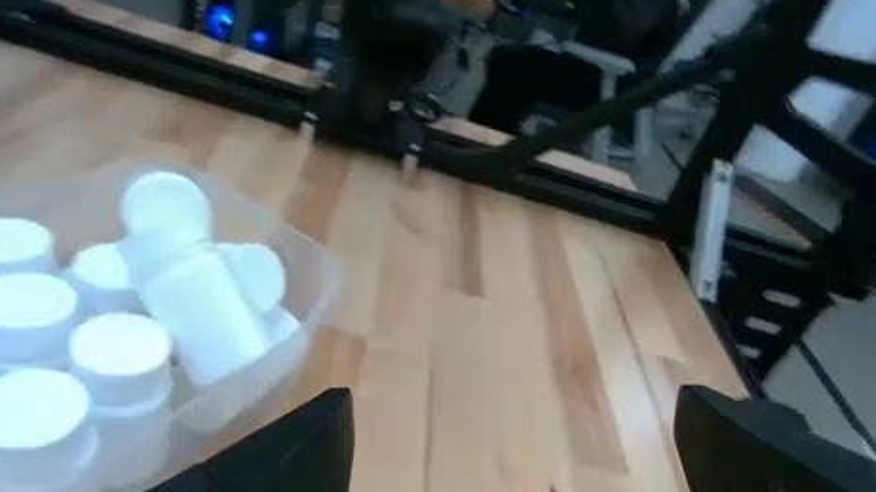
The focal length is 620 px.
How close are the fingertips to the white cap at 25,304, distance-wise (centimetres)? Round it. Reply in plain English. The gap from the gripper tips to the white cap at 25,304 is around 23 centimetres.
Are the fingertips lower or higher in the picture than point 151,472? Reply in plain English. In the picture, the fingertips appear higher than point 151,472.
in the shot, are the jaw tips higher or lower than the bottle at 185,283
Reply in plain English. In the shot, the jaw tips appear lower than the bottle at 185,283.
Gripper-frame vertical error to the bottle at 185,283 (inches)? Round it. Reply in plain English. The TCP, moving up or down in the gripper frame to center on the bottle at 185,283, needs to go 1 inch down.
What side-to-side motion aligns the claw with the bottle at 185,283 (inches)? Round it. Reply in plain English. The lateral shift required before the jaws line up with the bottle at 185,283 is 5 inches to the left.
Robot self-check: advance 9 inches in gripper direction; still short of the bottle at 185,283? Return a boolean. False
